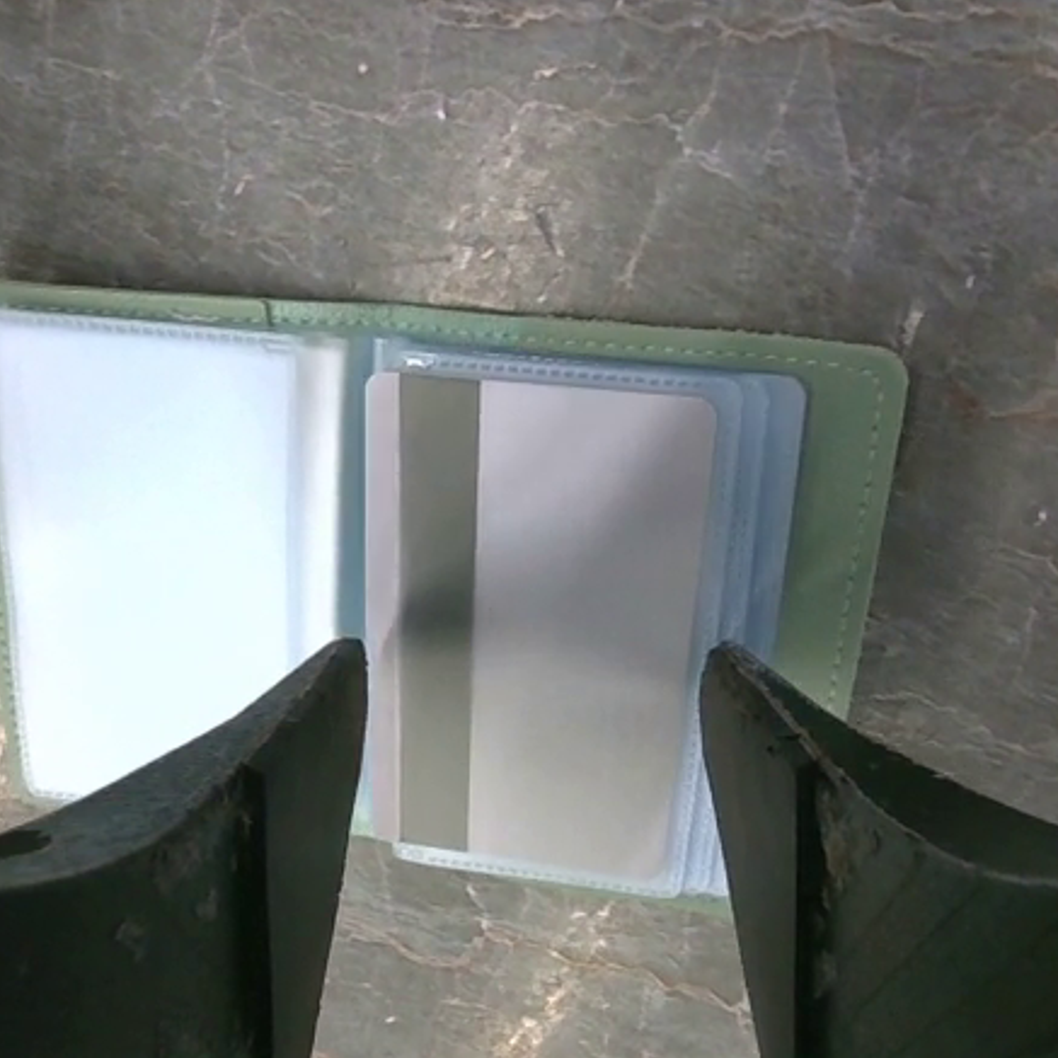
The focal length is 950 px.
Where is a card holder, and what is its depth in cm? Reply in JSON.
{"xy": [190, 519], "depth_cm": 17.5}
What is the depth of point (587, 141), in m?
0.141
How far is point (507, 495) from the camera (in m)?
0.157
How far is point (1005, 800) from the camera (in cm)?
15.6
